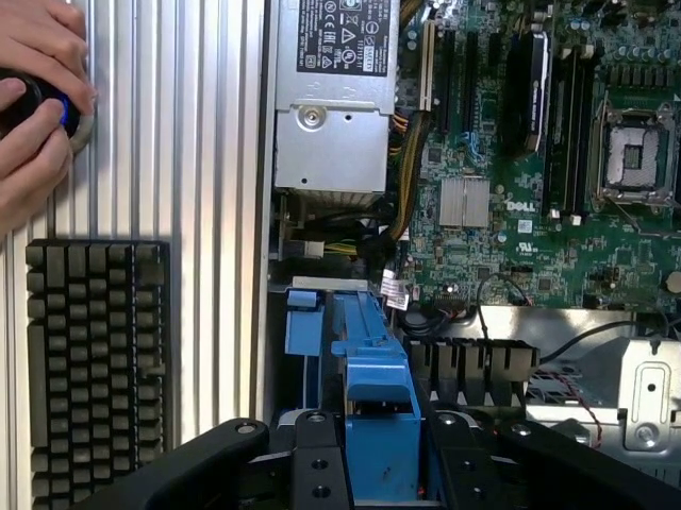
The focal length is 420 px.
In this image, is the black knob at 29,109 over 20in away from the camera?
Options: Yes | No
No
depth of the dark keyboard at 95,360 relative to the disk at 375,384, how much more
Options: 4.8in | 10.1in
10.1in
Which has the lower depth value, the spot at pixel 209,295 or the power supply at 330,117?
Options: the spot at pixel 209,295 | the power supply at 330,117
the power supply at 330,117
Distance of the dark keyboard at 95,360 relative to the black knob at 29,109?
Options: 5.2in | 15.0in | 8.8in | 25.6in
8.8in
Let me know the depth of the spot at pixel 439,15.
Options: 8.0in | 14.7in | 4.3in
14.7in
